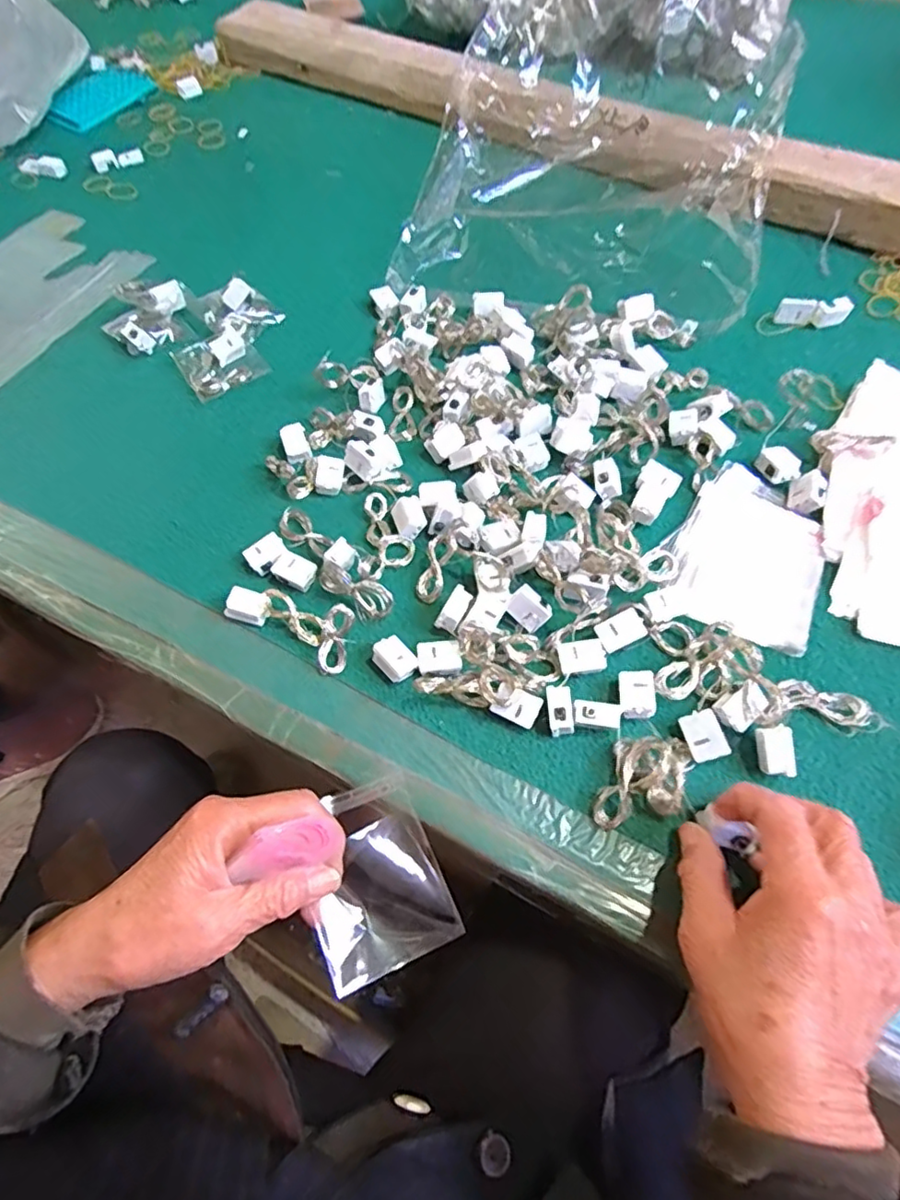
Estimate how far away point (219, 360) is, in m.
0.519
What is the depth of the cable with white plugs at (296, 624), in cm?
39.8
